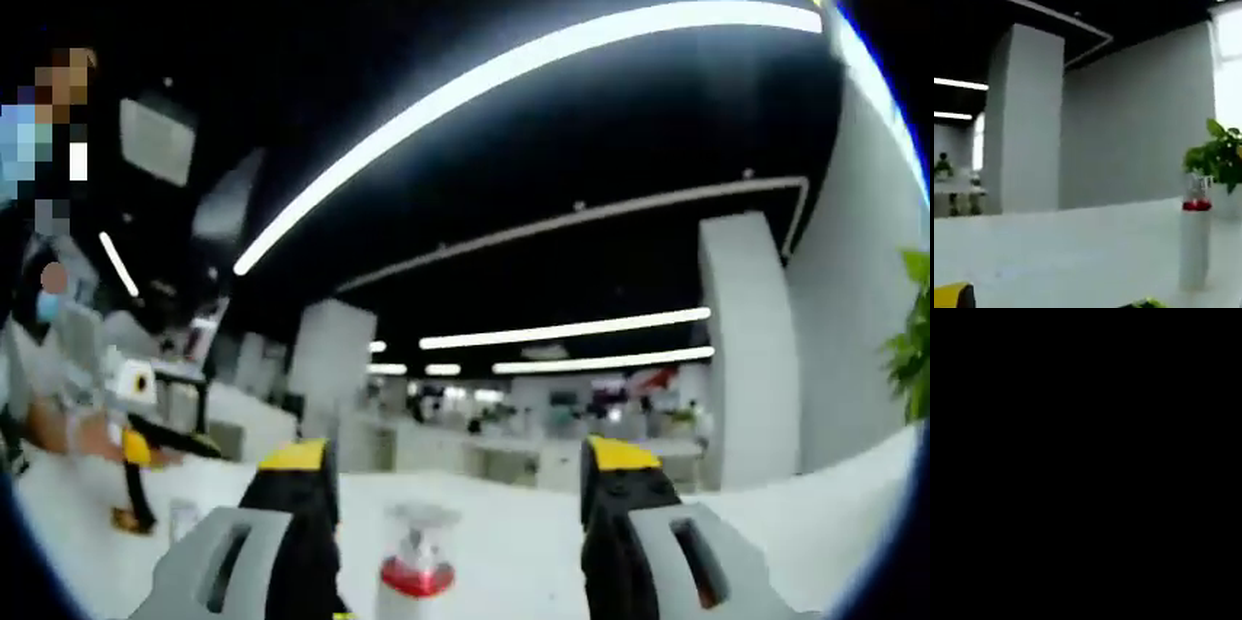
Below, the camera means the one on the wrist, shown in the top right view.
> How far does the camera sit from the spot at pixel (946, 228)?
71.6 cm
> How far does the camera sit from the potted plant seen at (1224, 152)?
90.8 cm
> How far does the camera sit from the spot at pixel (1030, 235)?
69.0 cm
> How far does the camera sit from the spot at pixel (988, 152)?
299.7 cm
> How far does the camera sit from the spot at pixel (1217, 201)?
90.2 cm
